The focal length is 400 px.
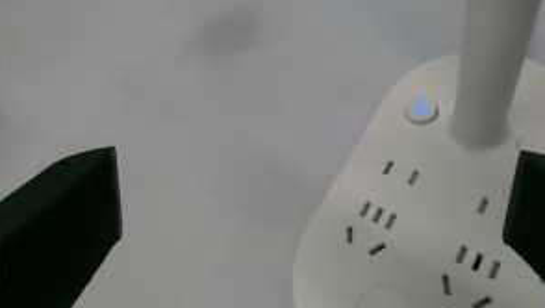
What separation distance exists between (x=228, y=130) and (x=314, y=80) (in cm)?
6.7

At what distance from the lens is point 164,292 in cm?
23.3

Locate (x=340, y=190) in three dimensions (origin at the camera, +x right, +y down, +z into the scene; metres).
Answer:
(0.033, 0.017, 0.198)

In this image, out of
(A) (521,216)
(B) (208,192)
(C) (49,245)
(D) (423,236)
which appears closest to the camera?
(C) (49,245)

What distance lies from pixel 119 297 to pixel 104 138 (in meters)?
0.125

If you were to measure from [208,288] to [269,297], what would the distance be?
3.6 centimetres

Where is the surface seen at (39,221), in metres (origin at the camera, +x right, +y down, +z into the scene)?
(-0.038, 0.011, 0.065)

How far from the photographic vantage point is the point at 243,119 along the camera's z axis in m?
0.275

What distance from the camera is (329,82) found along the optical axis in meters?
0.269

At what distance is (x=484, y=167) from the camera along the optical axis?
181 mm

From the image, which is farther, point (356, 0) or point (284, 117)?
point (356, 0)

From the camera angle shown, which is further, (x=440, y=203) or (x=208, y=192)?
(x=208, y=192)

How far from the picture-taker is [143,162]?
0.285 m

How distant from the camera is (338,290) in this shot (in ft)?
0.576

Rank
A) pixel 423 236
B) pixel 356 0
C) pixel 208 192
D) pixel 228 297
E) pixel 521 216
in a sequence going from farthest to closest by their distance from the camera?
pixel 356 0
pixel 208 192
pixel 228 297
pixel 423 236
pixel 521 216

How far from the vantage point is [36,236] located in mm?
65

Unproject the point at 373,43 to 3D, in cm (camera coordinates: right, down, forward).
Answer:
(6.9, -7.6, 27.3)

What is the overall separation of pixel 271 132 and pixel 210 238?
0.251ft

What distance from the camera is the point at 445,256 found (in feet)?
0.554

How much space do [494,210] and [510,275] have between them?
0.027 metres

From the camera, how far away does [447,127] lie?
19.6cm

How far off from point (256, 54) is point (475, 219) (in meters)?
0.193

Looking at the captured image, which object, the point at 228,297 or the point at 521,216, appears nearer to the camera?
the point at 521,216
